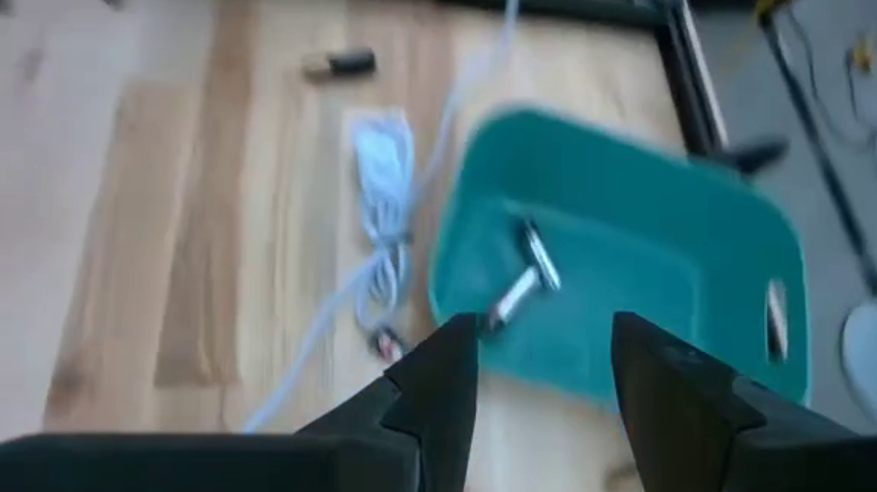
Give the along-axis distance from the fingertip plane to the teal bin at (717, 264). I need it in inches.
Approx. 8 inches

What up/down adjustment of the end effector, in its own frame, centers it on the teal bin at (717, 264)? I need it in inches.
3 inches down

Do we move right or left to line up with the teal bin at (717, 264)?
Right

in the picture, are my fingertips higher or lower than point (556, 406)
Higher

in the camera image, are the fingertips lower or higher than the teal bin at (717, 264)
Lower

